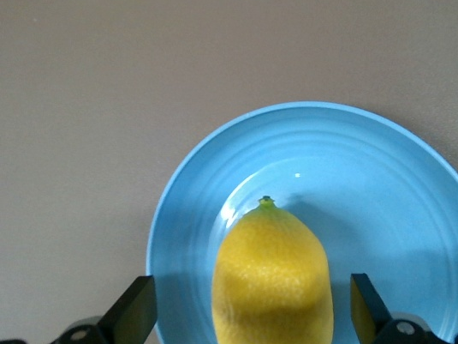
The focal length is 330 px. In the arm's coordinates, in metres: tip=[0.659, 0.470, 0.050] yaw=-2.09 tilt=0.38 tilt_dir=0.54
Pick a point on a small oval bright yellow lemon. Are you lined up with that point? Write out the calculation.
Small oval bright yellow lemon: pixel (272, 300)
Going straight down, the gripper lands at: (254, 279)
Error right in the image: about 0.016 m
Error up in the image: about -0.004 m
Image right, in the arm's axes = (cos(yaw), sin(yaw)) = (cos(-2.09), sin(-2.09)) = (-0.496, -0.868)
Image up, in the arm's axes = (-sin(yaw), cos(yaw)) = (0.868, -0.496)
Move = error right * image right + error up * image up = 0.016 * (-0.496, -0.868) + (-0.004) * (0.868, -0.496) = (-0.011, -0.012) m
Target = tip + move = (0.659, 0.470) + (-0.011, -0.012) = (0.648, 0.458) m
Length of the move = sqrt((-0.011)^2 + (-0.012)^2) = 0.016 m
Lined up (within 0.02 m)? 0.016 < 0.02, so yes
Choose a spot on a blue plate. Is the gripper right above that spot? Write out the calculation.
Blue plate: pixel (392, 214)
Going straight down, the gripper lands at: (254, 279)
Error right in the image: about 0.066 m
Error up in the image: about 0.028 m
Image right, in the arm's axes = (cos(yaw), sin(yaw)) = (cos(-2.09), sin(-2.09)) = (-0.496, -0.868)
Image up, in the arm's axes = (-sin(yaw), cos(yaw)) = (0.868, -0.496)
Move = error right * image right + error up * image up = 0.066 * (-0.496, -0.868) + 0.028 * (0.868, -0.496) = (-0.008, -0.071) m
Target = tip + move = (0.659, 0.470) + (-0.008, -0.071) = (0.651, 0.399) m
Length of the move = sqrt((-0.008)^2 + (-0.071)^2) = 0.071 m
Lined up (within 0.02 m)? 0.071 >= 0.02, so no
